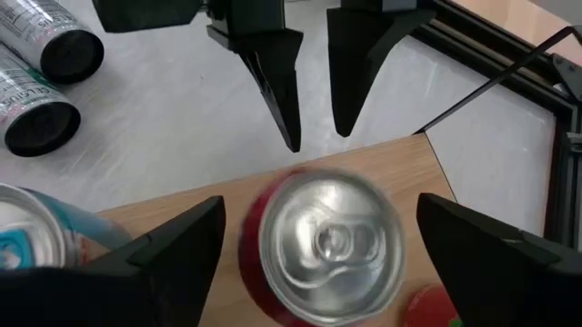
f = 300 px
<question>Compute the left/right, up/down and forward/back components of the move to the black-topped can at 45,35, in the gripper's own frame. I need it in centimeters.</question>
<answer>left 19.9cm / up 6.8cm / forward 14.9cm</answer>
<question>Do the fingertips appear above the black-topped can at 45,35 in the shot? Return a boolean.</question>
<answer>false</answer>
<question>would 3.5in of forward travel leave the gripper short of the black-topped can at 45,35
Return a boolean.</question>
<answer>true</answer>
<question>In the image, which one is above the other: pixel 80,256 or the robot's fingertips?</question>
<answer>the robot's fingertips</answer>
